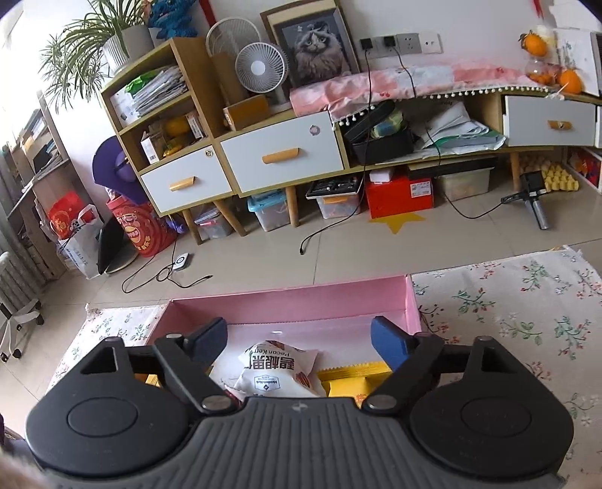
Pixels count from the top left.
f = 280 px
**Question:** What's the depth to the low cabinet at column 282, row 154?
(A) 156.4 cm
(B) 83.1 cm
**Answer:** B

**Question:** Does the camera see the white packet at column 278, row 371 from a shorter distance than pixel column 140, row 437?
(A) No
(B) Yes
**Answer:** A

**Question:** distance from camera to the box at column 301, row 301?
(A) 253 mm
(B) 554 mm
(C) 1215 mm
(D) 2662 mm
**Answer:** A

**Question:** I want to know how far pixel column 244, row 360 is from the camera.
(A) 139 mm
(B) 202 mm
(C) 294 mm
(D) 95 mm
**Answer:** B

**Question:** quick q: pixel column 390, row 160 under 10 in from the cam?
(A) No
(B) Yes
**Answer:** A

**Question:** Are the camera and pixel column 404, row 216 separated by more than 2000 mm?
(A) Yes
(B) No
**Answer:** B

